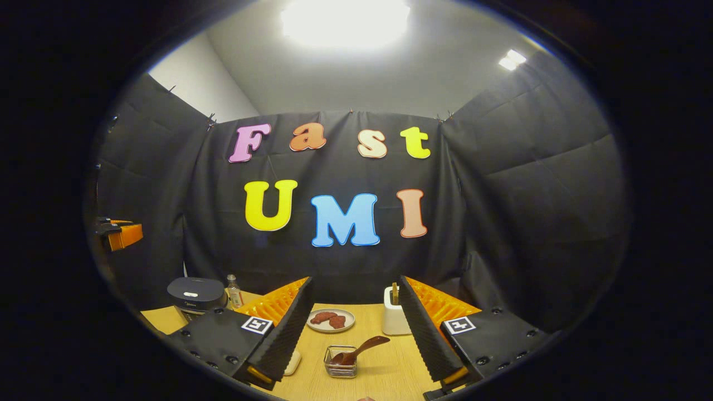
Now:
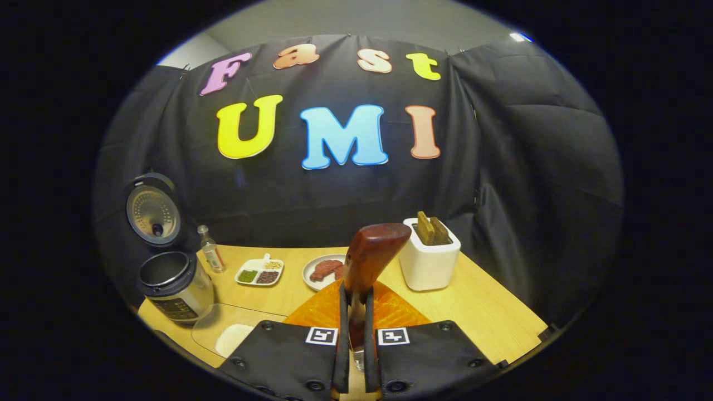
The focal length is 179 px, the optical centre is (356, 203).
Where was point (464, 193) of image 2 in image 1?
[451, 261]
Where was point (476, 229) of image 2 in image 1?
[463, 289]
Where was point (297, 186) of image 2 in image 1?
[307, 257]
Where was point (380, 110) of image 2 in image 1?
[374, 198]
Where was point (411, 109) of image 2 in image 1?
[402, 194]
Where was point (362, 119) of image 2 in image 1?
[359, 207]
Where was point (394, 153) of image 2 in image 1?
[386, 234]
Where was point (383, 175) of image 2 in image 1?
[376, 253]
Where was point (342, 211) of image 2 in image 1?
[343, 278]
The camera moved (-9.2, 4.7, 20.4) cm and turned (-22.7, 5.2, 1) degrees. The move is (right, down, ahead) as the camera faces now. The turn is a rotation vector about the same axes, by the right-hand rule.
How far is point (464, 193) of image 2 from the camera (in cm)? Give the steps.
In image 1: (451, 261)
Lens distortion: too large to triangulate
Estimated depth ~ 79.4 cm
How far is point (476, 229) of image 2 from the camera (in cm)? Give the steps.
In image 1: (463, 289)
Lens distortion: too large to triangulate
Estimated depth ~ 76.3 cm
